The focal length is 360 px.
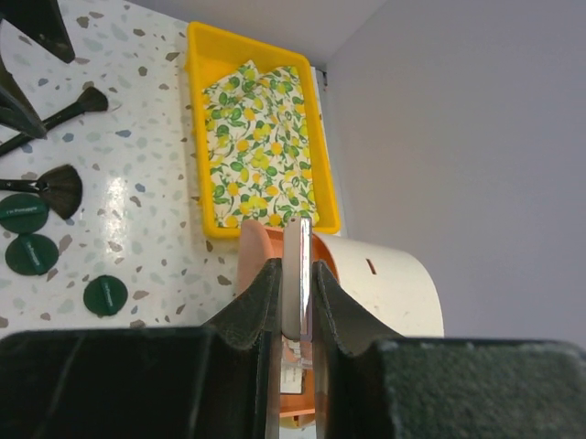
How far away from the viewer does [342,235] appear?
0.741 meters

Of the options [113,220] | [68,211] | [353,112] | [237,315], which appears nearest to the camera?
[237,315]

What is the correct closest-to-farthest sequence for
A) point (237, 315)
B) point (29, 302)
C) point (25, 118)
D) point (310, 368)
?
point (237, 315) → point (25, 118) → point (310, 368) → point (29, 302)

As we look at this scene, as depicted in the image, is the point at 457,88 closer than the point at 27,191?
No

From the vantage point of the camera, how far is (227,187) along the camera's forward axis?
0.577m

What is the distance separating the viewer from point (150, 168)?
1.804 feet

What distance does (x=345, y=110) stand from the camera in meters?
0.783

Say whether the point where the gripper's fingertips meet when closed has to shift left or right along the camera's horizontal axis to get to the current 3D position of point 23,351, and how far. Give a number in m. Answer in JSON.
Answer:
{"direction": "left", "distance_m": 0.024}

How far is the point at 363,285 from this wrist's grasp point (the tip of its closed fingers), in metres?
0.251

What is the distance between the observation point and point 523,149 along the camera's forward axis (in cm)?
46.7

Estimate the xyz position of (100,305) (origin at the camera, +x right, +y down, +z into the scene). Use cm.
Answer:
(-25.6, 10.4, 45.7)

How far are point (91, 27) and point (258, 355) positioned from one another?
67.8cm

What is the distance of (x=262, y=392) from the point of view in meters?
0.067

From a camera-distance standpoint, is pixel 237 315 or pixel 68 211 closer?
pixel 237 315

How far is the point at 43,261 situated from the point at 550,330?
62.3 cm

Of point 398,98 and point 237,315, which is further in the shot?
point 398,98

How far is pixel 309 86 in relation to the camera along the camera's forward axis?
0.717m

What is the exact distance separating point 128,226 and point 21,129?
234mm

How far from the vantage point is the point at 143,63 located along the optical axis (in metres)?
0.591

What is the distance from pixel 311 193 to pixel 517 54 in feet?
1.242

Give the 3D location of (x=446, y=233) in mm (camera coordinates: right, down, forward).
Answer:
(227, 13, 557)

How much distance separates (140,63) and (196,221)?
28.1 cm

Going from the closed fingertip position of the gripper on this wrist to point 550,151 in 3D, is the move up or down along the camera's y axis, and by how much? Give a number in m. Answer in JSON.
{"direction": "up", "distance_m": 0.109}

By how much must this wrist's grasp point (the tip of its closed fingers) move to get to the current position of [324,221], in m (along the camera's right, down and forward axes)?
(0.045, -0.024, 0.501)

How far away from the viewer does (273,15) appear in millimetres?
709

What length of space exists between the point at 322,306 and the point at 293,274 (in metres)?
0.036

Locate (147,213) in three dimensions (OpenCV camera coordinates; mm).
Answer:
(-225, -17, 529)
